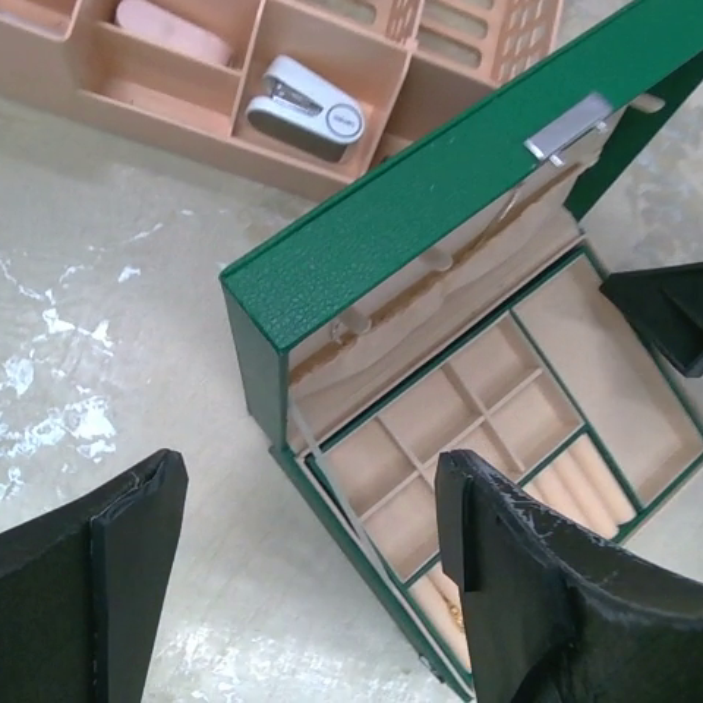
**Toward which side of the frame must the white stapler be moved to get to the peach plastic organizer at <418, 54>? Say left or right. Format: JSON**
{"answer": "right"}

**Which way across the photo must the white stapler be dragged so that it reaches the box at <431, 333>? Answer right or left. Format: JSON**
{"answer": "right"}

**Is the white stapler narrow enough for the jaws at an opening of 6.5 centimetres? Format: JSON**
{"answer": true}

